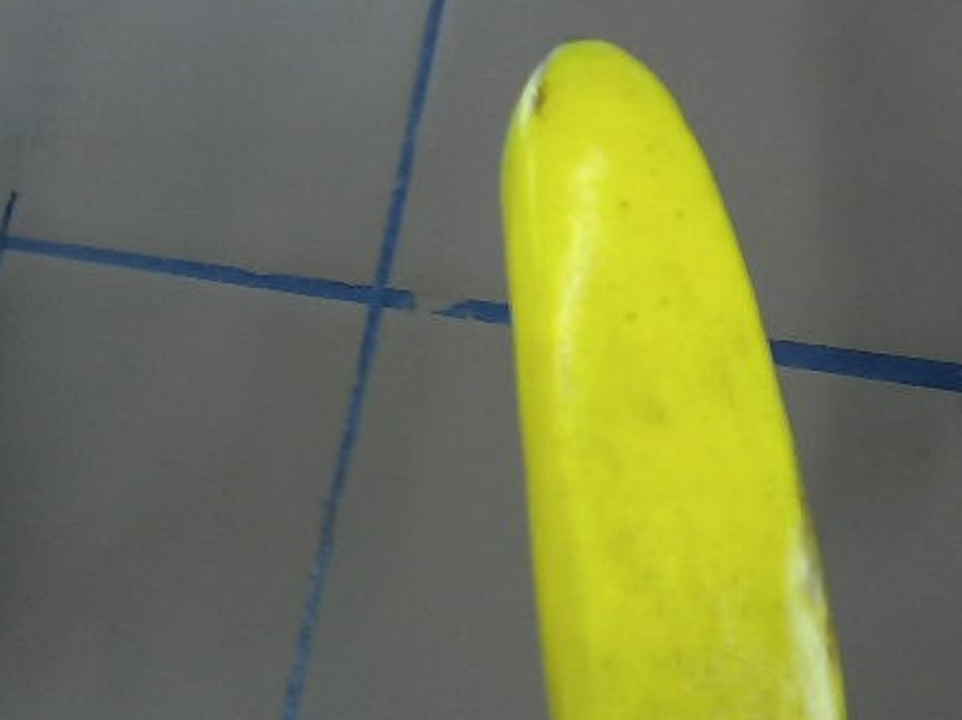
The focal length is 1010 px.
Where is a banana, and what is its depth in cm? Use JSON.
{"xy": [692, 662], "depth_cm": 11.6}
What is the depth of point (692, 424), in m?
0.126
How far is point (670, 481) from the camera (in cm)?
12.3
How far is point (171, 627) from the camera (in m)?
0.581
